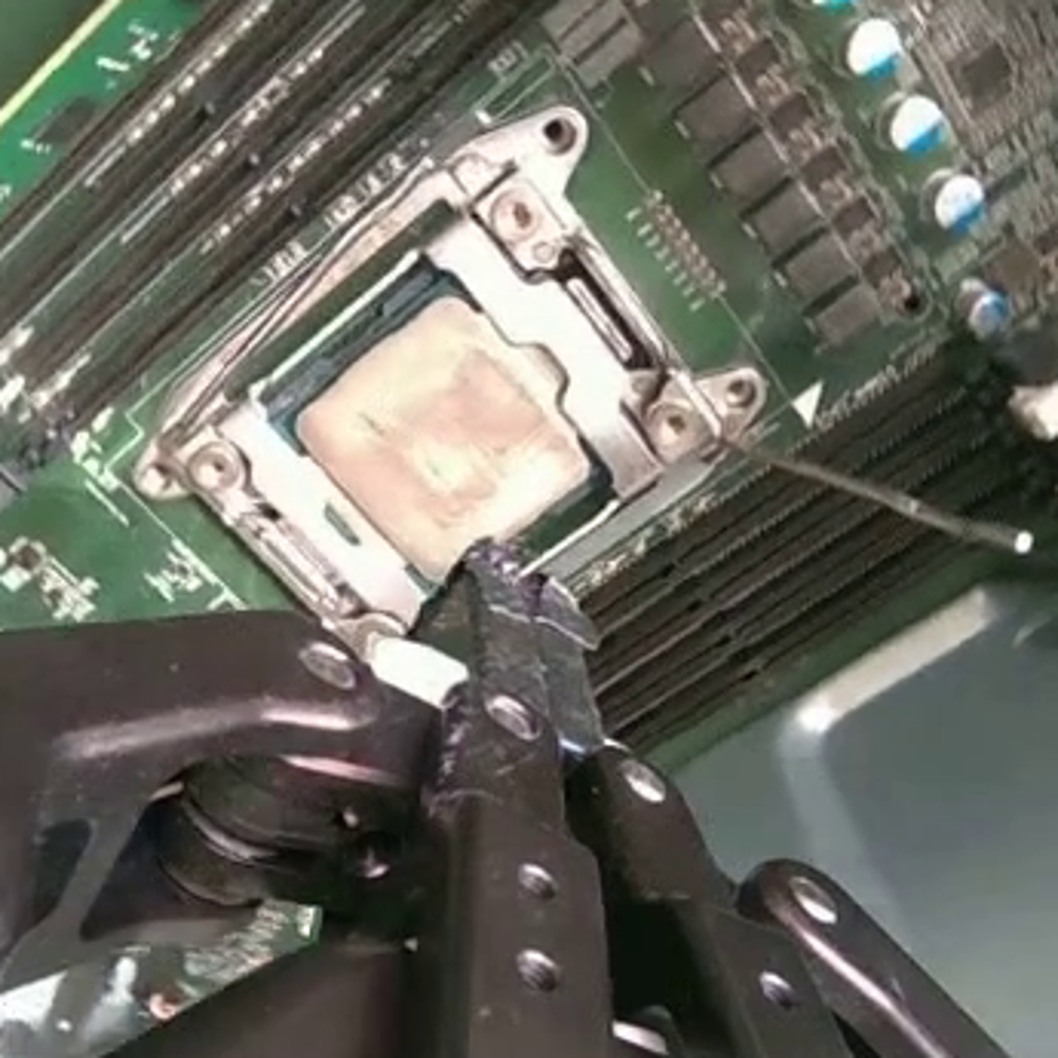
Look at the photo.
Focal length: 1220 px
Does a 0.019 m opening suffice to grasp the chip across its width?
no

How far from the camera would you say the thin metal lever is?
~0.225 m

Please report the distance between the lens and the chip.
~0.218 m

